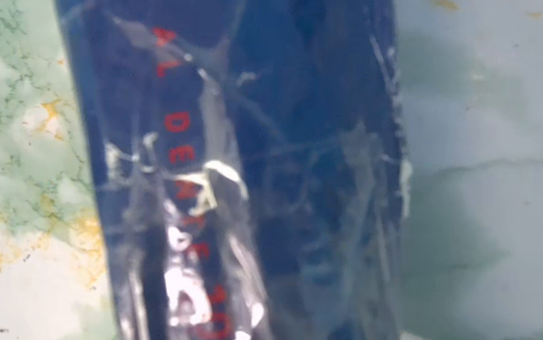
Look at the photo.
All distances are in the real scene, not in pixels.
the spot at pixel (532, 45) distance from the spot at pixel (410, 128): 30mm.
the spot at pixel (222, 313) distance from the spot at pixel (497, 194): 66mm.
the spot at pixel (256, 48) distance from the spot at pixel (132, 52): 17mm.
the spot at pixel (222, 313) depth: 66mm.
